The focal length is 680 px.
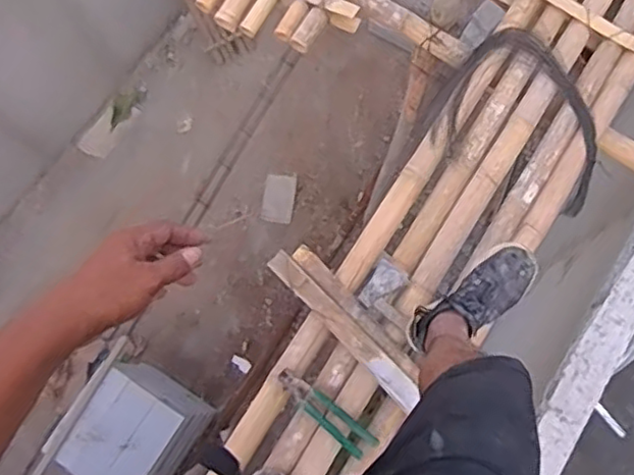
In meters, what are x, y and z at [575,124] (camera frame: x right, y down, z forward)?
(0.602, -0.262, 1.532)

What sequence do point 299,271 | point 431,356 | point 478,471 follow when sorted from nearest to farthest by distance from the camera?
point 478,471
point 431,356
point 299,271

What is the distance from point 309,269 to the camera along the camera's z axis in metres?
1.49

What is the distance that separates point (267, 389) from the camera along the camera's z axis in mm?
1460

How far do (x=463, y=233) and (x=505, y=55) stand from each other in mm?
444

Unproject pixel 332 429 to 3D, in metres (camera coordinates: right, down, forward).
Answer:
(0.035, 0.407, 1.452)

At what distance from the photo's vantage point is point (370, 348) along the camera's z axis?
1438mm

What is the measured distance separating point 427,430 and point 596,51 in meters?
1.19

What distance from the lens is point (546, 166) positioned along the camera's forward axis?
1520 mm

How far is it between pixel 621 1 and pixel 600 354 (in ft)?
2.83

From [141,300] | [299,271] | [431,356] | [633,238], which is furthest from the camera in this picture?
[633,238]

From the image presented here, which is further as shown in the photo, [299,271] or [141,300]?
[299,271]

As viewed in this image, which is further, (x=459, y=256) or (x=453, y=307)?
(x=459, y=256)

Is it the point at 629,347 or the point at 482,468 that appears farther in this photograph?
the point at 629,347

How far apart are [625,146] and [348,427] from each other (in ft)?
3.08

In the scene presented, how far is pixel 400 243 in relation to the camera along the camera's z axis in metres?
1.52

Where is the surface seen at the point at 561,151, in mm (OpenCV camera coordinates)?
(563, -198, 1521)

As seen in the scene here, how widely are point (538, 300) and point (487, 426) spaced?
5.653 ft

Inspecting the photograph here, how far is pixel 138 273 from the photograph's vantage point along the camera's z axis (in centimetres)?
60.0

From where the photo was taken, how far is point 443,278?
59.61 inches

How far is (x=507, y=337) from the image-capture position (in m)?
2.37

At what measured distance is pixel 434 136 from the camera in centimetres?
153.9

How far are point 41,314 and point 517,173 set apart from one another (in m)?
1.27
